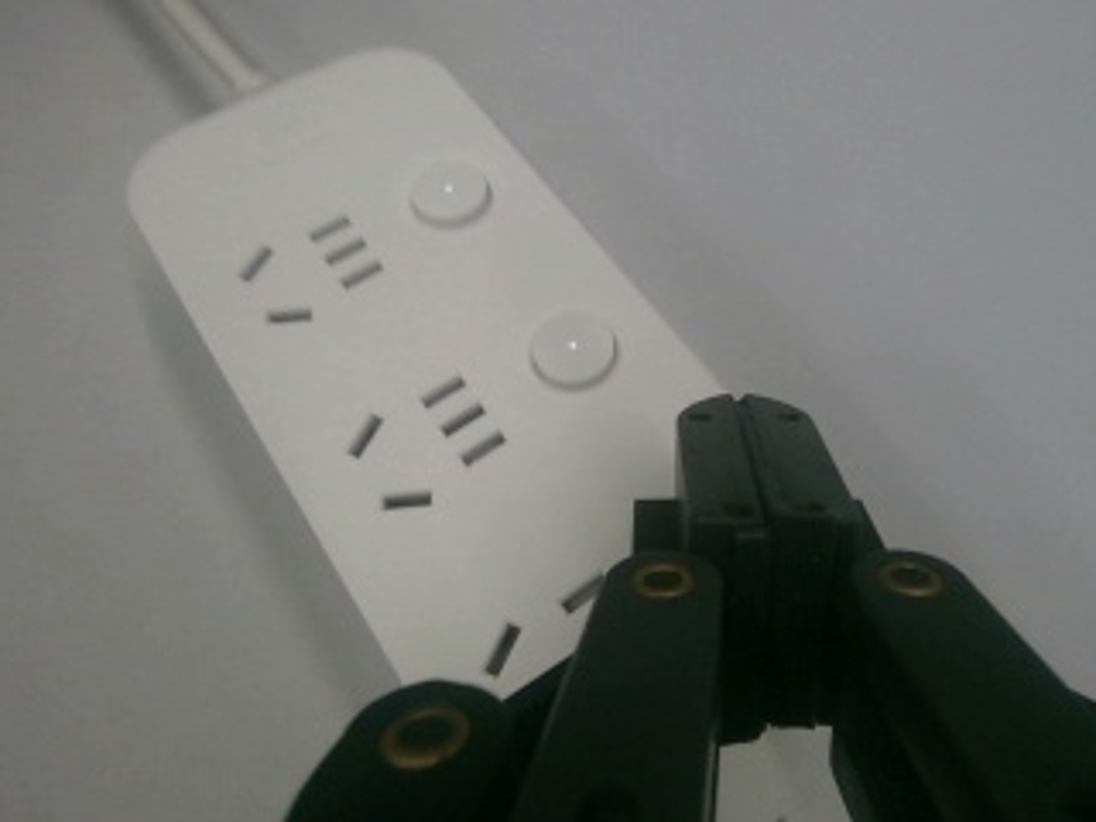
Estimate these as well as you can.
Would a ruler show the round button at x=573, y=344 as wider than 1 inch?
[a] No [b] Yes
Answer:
[a] No
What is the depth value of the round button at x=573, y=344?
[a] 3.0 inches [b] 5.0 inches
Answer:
[b] 5.0 inches
